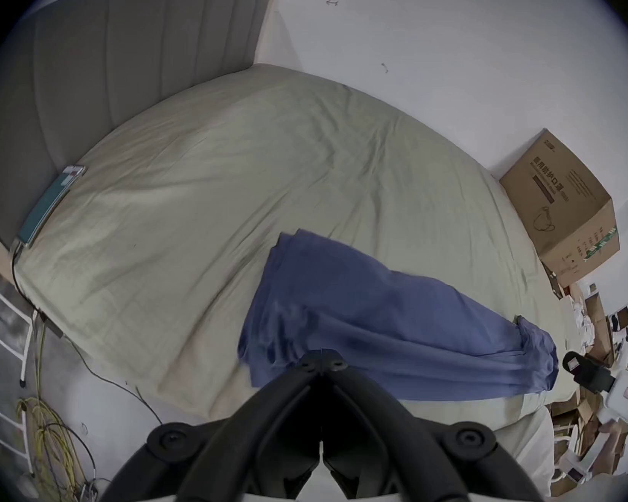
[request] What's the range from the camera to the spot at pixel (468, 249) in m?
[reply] 0.375 m
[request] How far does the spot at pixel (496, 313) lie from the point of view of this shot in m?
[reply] 0.295 m
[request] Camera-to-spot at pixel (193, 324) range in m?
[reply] 0.169 m
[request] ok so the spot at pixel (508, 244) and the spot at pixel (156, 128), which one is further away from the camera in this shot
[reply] The spot at pixel (508, 244)
